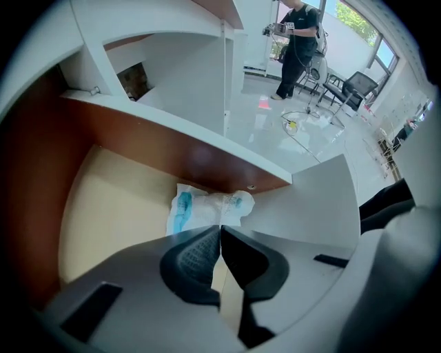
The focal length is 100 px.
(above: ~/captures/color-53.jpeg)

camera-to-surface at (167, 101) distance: 0.622 m
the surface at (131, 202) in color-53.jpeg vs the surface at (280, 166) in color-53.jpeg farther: the surface at (280, 166) in color-53.jpeg
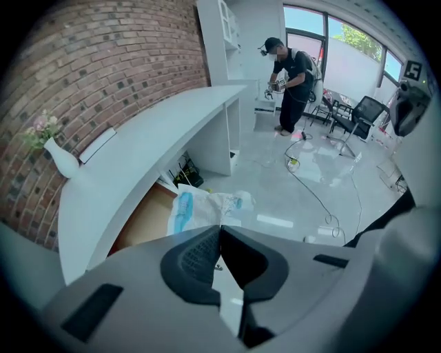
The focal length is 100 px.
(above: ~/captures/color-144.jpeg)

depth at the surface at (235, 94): 0.585 m
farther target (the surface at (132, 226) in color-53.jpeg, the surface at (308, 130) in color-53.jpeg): the surface at (308, 130) in color-53.jpeg
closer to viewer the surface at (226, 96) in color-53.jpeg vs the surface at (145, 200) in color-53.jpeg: the surface at (145, 200) in color-53.jpeg
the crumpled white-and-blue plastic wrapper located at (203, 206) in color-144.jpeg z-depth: 0.131 m
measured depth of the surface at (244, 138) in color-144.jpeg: 1.628 m
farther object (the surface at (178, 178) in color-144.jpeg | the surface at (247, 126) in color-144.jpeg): the surface at (247, 126) in color-144.jpeg
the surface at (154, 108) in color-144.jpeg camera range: 0.589 m
